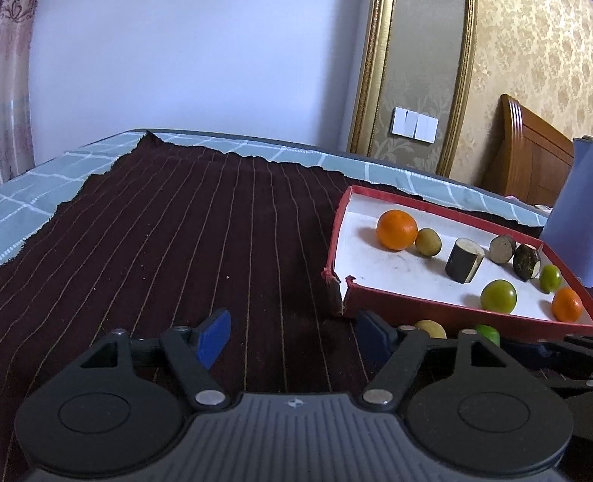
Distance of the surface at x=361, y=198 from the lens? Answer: 13.0 inches.
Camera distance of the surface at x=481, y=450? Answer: 1.4 inches.
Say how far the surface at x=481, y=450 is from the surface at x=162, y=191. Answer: 14.7 inches.
